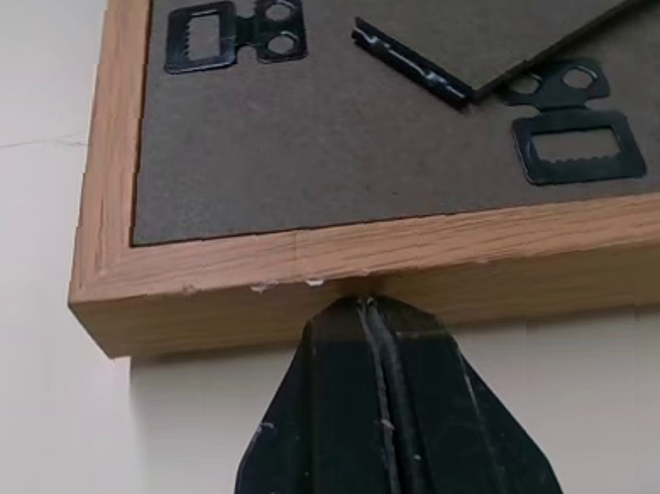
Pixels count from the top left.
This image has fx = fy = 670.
> From where this photo was taken, how far away is the spot at (275, 122) (cm)?
11.9 cm
> From where this photo was taken, how far away is the spot at (330, 391) (cm)?
6.9 cm
> From where this photo was taken, how far away is the spot at (298, 257) (cm)?
10.0 cm
> From where this photo was taken, how far away is the spot at (623, 337) (cm)?
12.0 cm
